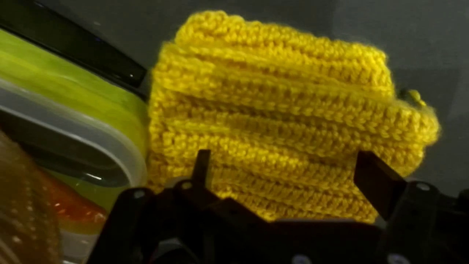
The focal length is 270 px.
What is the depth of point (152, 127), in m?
0.164
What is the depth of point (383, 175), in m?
0.132
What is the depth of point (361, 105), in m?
0.148
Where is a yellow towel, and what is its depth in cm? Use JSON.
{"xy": [278, 103], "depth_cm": 14.8}
